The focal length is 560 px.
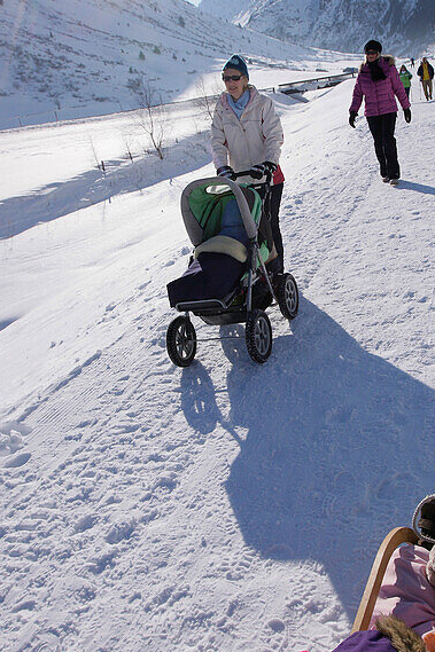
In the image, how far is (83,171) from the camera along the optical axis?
1798 cm

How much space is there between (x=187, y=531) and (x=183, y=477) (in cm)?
47

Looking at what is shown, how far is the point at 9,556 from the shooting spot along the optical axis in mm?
3428

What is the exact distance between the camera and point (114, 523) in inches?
135

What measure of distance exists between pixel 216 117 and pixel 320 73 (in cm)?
7008

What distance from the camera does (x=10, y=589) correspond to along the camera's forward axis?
320 cm

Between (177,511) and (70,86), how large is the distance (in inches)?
2448

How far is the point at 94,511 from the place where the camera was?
3.57 meters

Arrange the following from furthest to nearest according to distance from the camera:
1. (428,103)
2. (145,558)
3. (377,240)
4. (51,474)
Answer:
(428,103) > (377,240) > (51,474) > (145,558)

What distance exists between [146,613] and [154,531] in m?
0.52

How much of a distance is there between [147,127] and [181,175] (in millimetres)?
10973

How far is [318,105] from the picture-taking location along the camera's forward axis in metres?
26.9

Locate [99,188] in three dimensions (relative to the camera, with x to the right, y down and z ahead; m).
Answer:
(-3.36, -4.07, 16.55)

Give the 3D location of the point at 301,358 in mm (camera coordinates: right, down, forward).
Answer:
(700, 244, 4589)

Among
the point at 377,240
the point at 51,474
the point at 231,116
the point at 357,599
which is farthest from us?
the point at 377,240

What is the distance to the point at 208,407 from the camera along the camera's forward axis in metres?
4.31

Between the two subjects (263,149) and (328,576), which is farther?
(263,149)

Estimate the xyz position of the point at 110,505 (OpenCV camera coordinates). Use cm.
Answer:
(-62, 106, 358)

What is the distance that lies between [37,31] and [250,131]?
259ft

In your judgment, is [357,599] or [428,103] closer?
[357,599]

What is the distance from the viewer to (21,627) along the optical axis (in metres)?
2.95

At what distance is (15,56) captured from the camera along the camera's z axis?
6180 centimetres

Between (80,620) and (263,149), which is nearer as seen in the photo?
(80,620)
